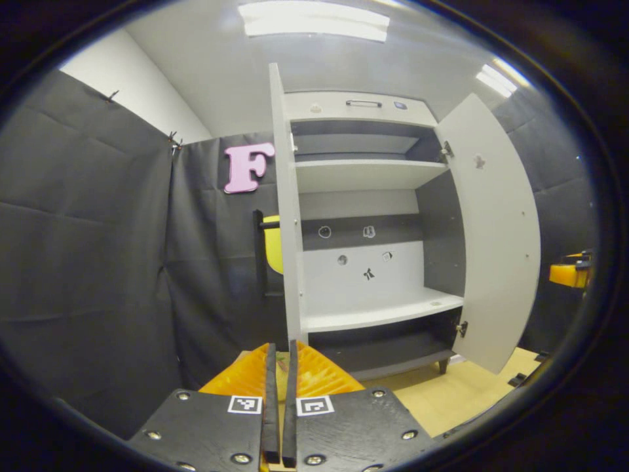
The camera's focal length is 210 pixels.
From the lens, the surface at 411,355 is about nineteen inches away.
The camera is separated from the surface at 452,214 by nineteen inches.
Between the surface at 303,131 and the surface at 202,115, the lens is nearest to the surface at 303,131.
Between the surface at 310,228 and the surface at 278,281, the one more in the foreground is the surface at 310,228.
